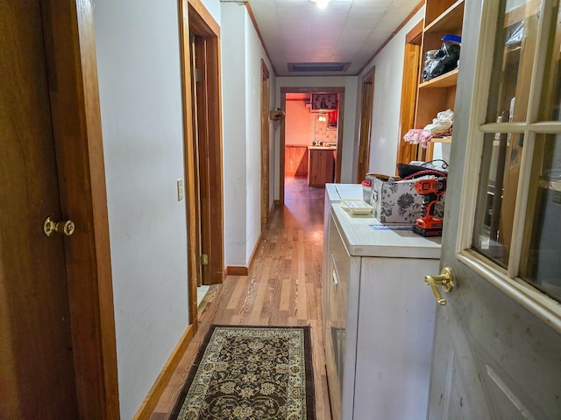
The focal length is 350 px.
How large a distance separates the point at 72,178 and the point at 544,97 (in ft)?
3.77

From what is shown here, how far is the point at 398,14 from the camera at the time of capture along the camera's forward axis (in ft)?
9.95

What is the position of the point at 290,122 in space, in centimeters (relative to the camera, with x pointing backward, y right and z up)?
(-1049, 30, 262)

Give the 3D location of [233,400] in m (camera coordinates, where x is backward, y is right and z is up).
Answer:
(-1.67, -0.22, -0.91)

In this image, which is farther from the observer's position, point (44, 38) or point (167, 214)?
point (167, 214)

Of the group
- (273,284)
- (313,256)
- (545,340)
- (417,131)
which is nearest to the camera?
(545,340)

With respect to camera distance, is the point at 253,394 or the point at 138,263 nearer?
the point at 138,263

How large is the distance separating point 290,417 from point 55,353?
1.02 meters

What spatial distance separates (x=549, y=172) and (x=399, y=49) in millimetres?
3247

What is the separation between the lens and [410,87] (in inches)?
124

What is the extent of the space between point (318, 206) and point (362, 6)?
12.7ft

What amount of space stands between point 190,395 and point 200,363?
9.9 inches

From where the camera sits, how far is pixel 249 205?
3.32 metres

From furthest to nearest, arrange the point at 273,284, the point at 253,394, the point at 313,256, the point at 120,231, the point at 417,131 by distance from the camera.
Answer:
the point at 313,256 > the point at 273,284 > the point at 417,131 > the point at 253,394 > the point at 120,231

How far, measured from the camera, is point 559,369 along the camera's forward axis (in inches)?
20.3

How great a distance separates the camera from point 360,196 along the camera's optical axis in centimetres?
213

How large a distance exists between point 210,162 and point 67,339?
1.85 m

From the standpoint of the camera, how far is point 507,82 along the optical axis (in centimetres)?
74

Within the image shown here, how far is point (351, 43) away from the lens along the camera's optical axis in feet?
13.1

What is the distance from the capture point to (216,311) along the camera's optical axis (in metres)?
2.54

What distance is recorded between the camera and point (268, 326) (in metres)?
2.32

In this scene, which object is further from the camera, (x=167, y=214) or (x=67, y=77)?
(x=167, y=214)

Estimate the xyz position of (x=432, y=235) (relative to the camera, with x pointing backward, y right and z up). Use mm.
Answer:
(-1275, 555, -94)
